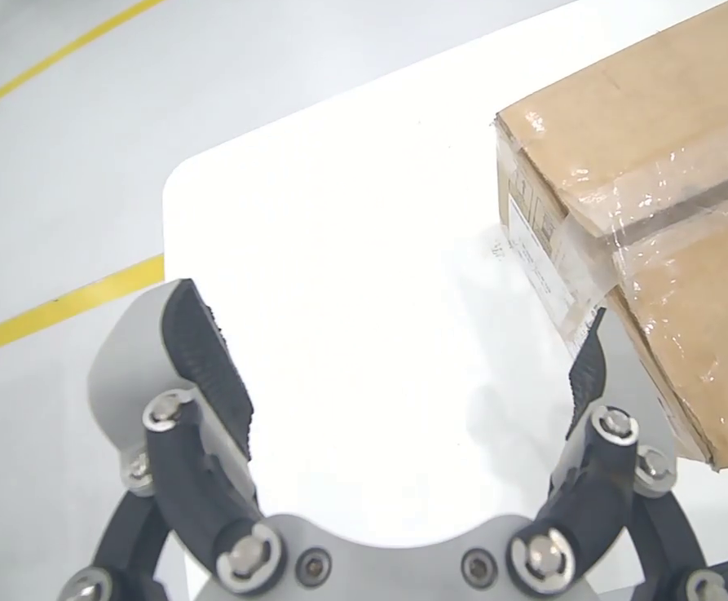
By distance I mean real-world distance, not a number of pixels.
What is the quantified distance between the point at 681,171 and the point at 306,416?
37.2 cm

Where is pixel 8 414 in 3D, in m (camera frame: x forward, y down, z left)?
(1.380, 0.394, 1.228)

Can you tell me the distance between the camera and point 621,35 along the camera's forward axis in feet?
1.320

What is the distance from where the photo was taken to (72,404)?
4.261ft

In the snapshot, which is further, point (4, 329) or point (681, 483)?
point (4, 329)

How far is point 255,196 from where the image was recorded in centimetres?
50.9

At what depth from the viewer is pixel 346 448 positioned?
38.9 cm

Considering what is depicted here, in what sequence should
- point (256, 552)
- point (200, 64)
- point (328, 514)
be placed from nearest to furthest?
point (256, 552), point (328, 514), point (200, 64)

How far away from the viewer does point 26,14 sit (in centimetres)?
219.9

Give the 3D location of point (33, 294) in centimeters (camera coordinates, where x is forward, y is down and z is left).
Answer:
(150.1, -2.1, 123.2)

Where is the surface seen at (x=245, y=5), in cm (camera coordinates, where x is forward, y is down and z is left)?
(159.6, -123.1, 49.8)

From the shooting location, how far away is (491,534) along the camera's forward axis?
0.206 ft

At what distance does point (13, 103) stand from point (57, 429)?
171.5 cm

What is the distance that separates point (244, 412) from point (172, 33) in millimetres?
2135

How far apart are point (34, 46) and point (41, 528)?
2344 millimetres

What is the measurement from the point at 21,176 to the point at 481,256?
2167 mm

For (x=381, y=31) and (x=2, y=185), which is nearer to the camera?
(x=381, y=31)

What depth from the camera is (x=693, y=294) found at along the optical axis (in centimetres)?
17.9

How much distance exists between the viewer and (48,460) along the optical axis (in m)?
1.273

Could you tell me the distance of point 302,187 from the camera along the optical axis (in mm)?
490

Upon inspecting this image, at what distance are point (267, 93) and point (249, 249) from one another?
3.852 ft

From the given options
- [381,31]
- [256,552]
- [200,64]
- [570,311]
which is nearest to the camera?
[256,552]

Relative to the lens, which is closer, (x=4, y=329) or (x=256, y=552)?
(x=256, y=552)
